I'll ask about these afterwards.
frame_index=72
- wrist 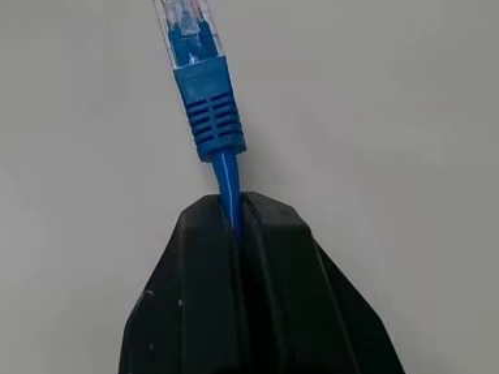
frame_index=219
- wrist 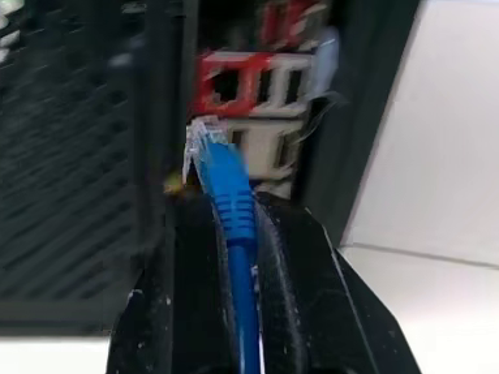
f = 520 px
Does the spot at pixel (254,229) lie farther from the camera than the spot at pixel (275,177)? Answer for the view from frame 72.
No
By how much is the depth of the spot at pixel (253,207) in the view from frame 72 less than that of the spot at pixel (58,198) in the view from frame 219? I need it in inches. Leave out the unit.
2.9
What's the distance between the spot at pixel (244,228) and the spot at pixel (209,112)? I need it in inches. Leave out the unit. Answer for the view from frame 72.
1.1
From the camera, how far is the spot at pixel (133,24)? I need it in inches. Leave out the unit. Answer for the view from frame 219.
5.3
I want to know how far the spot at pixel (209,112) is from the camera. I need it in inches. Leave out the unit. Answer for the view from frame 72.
4.2
